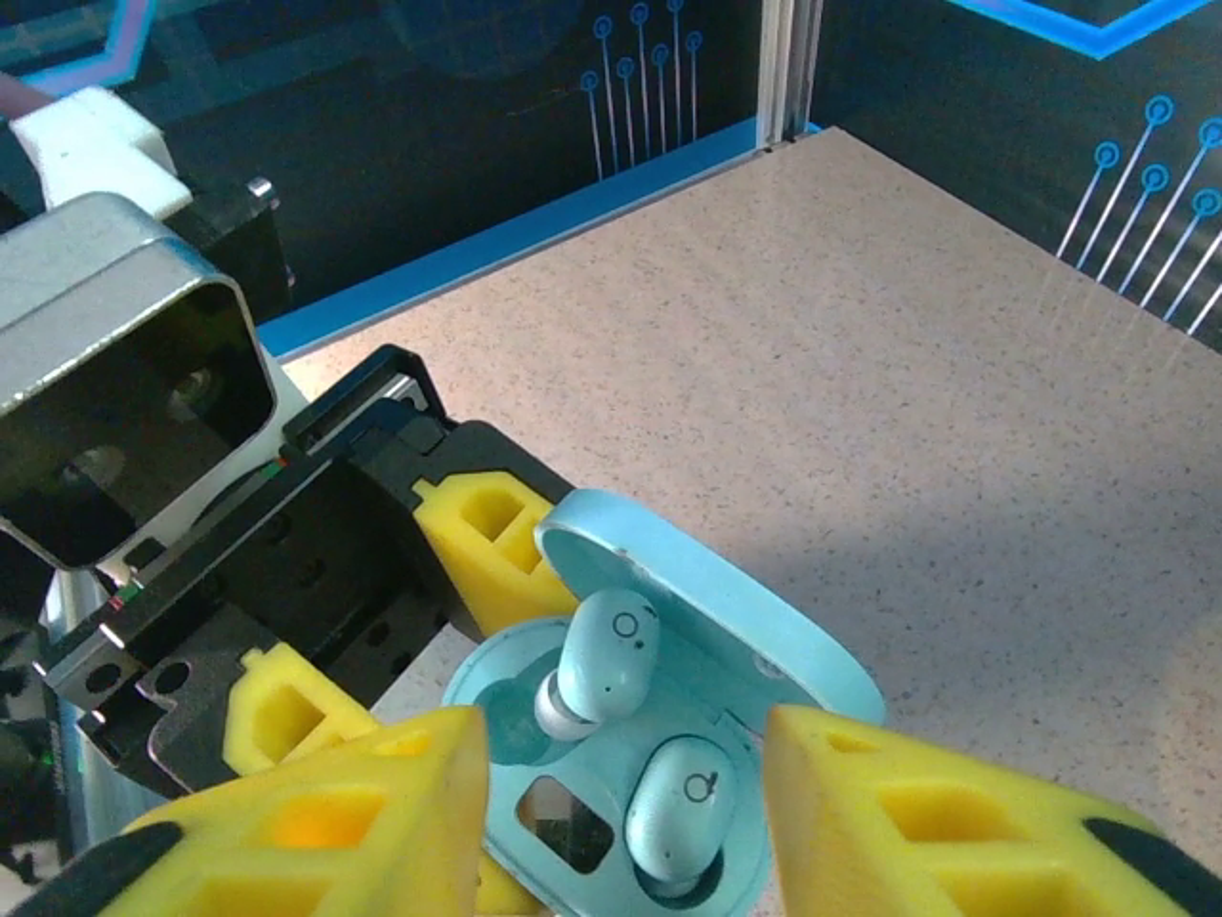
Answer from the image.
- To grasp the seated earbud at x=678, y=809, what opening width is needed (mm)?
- The true width of the seated earbud at x=678, y=809 is 17 millimeters.
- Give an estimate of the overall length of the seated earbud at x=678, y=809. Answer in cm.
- The span of the seated earbud at x=678, y=809 along its longest direction is 2.6 centimeters.
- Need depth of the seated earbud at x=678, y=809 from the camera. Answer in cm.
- The seated earbud at x=678, y=809 appears at a camera distance of 13.3 centimeters.
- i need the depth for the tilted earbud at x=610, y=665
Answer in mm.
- Relative to the camera, the tilted earbud at x=610, y=665 sits at a depth of 117 millimeters.
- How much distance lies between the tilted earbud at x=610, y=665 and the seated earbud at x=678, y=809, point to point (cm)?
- The tilted earbud at x=610, y=665 and the seated earbud at x=678, y=809 sit about 3.6 centimeters from each other.
